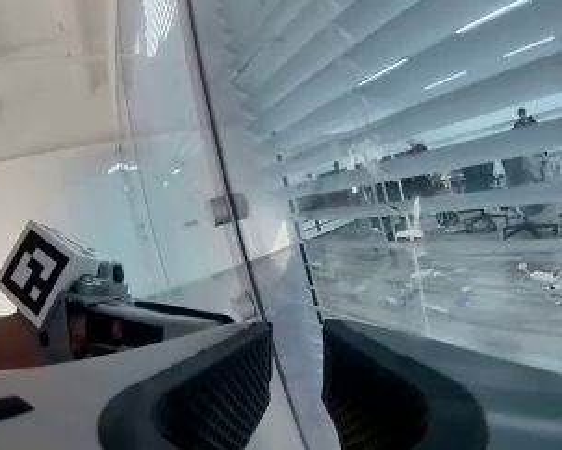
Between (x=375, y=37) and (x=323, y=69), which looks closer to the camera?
(x=375, y=37)

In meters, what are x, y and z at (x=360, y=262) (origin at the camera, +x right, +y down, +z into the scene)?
(0.057, 0.027, 0.195)

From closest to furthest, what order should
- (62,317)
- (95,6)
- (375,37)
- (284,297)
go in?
1. (375,37)
2. (62,317)
3. (284,297)
4. (95,6)

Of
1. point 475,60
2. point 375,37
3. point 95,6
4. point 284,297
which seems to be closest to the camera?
point 475,60

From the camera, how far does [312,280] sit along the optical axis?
10.01 inches

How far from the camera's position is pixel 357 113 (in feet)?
0.515

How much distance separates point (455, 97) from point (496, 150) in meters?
0.030

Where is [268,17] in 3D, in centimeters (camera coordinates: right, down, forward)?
(-1.3, -17.5, 19.9)

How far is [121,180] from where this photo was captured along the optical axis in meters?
3.893

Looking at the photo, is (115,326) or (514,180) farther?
(115,326)

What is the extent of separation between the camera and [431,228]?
139 mm

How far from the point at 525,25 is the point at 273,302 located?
0.291 metres

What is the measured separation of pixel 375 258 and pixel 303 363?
0.591 ft

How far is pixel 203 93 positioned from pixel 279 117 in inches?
3.92

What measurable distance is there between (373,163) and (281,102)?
105mm

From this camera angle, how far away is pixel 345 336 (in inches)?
3.84

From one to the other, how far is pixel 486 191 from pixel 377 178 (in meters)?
0.065

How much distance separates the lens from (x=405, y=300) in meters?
0.170

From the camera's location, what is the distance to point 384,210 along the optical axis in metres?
0.164

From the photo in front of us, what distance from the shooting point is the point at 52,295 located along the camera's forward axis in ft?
0.635

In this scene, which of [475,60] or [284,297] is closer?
[475,60]

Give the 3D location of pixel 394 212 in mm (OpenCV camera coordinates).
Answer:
(67, -7, 158)

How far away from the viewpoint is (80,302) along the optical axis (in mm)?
202
